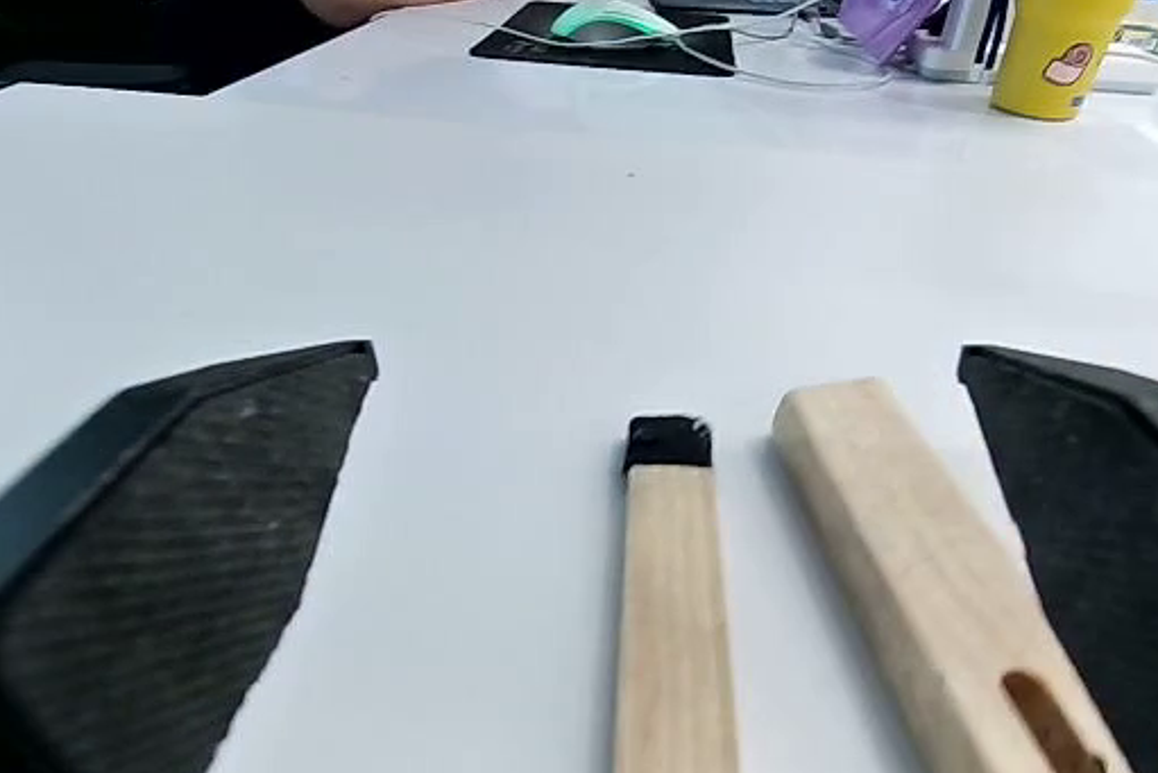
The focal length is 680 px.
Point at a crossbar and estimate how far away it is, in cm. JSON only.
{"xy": [676, 633], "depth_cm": 15.0}
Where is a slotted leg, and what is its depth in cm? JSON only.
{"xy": [939, 585], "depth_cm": 15.8}
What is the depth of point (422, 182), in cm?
37.0
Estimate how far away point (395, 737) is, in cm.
13.8
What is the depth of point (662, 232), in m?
0.336
